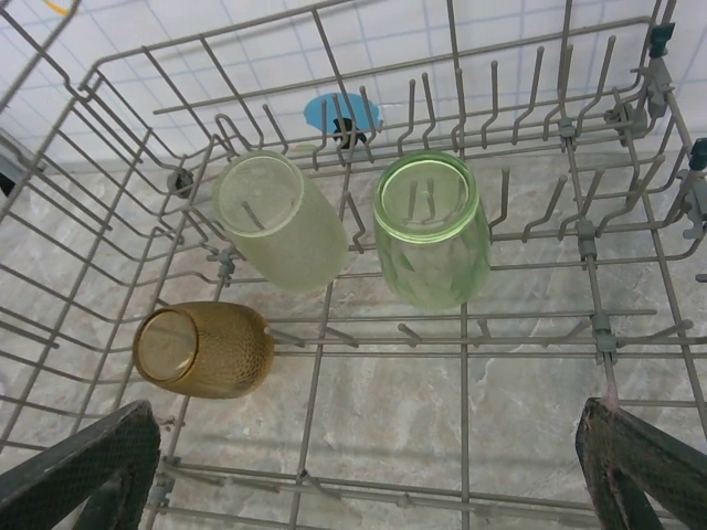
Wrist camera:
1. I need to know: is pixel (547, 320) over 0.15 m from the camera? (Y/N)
Y
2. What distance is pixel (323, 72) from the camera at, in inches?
17.5 in
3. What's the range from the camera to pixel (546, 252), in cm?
35.6 cm
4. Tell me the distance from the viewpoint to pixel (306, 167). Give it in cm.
47.2 cm
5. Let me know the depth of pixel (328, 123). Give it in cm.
50.1 cm
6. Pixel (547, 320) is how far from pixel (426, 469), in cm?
14.2 cm
